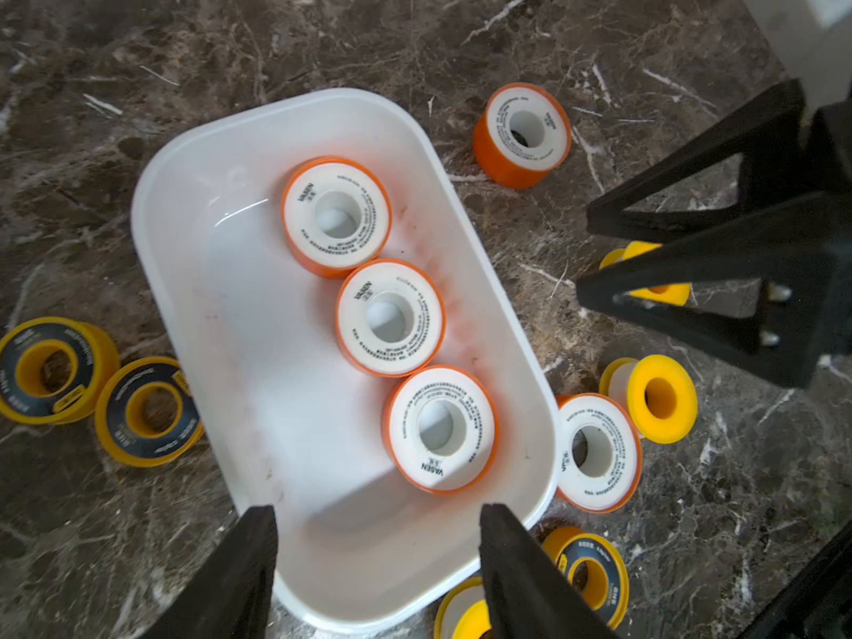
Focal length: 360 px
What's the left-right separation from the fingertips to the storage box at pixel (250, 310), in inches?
3.2 inches to the left
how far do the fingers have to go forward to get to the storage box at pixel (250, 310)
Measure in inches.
around 5.8 inches
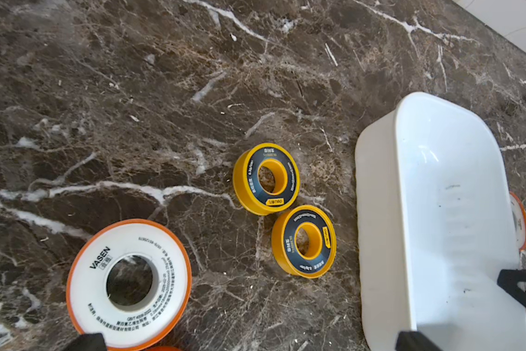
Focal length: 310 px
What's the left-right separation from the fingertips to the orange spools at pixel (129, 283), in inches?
3.2 inches to the left
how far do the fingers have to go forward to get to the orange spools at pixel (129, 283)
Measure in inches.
around 3.8 inches
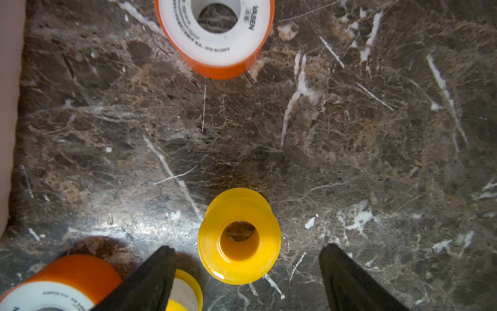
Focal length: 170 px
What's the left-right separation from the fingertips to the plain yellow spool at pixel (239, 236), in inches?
0.3 inches to the left
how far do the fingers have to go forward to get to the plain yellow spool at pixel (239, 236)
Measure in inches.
around 1.6 inches
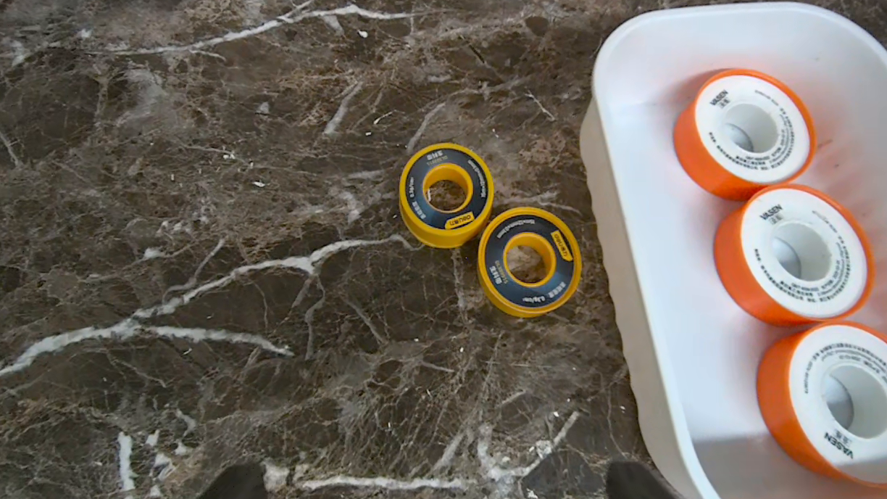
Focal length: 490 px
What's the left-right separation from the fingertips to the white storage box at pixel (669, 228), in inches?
5.5 inches to the right
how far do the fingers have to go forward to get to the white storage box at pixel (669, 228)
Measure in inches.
around 7.5 inches
